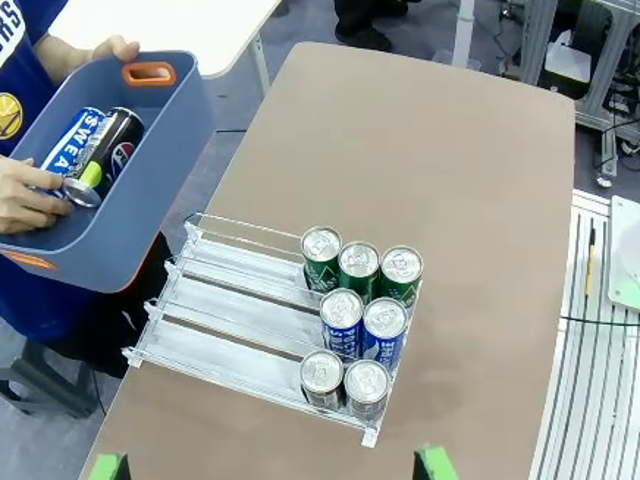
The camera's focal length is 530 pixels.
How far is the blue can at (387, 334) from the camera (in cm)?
61.0
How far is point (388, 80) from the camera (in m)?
0.96
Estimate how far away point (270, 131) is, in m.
0.94
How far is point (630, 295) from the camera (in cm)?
83.2
